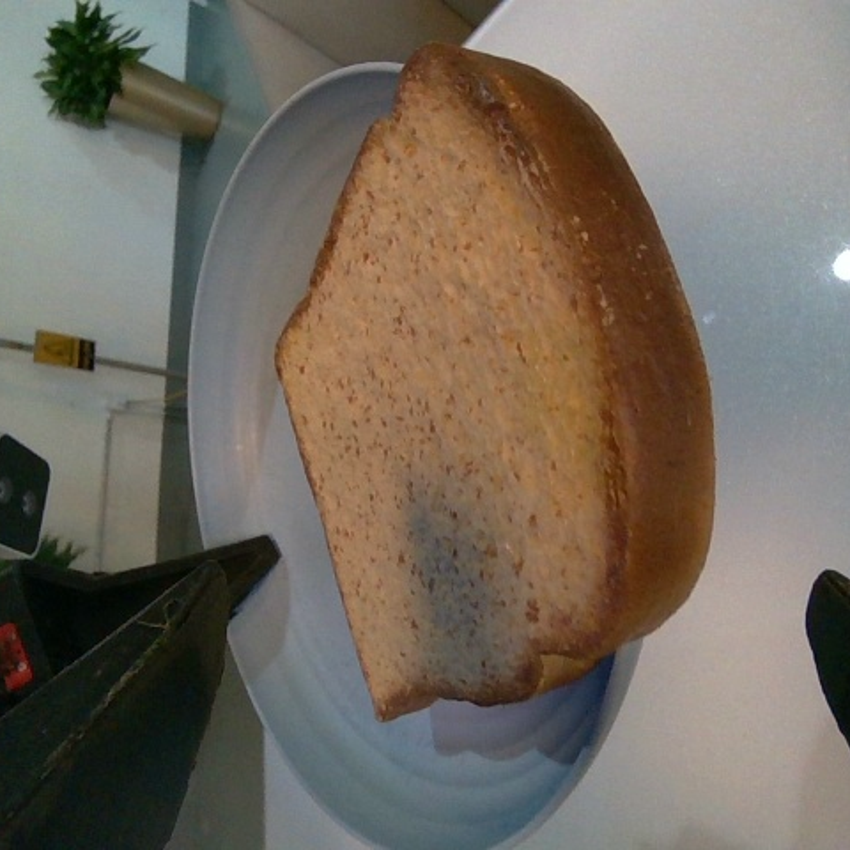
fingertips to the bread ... 3.3 centimetres
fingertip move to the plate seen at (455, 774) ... left 0.9 centimetres, down 9.5 centimetres, forward 3.5 centimetres
